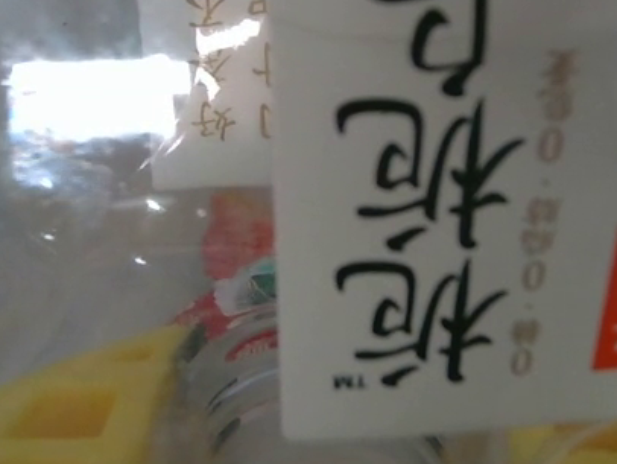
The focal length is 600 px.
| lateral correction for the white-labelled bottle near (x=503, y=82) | right |
